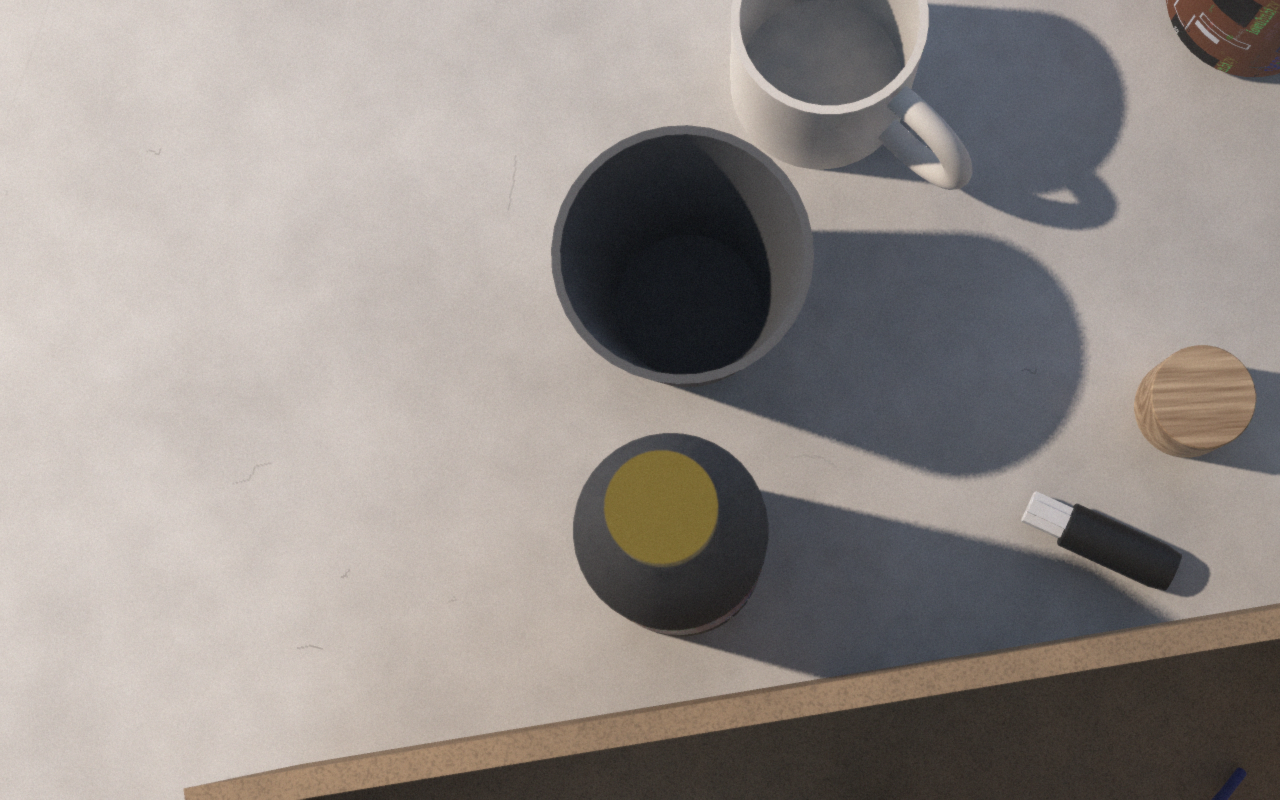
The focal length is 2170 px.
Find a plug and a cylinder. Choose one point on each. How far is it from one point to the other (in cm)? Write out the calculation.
Plug: pixel (1104, 541), depth ≈ 77.9 cm
Cylinder: pixel (1195, 401), depth ≈ 76.6 cm
Difference across the image ≈ 5.8 cm
Depth difference = 77.9 − 76.6 = 1.3 cm
Total distance = √(difference across the image² + depth difference²) = √(5.8² + 1.3²) = 5.9 cm
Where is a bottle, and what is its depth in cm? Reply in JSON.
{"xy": [671, 533], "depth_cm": 56.9}
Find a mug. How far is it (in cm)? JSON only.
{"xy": [839, 72], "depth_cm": 81.5}
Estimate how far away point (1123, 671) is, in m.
0.78
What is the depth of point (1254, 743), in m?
0.78
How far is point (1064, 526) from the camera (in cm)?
78.2
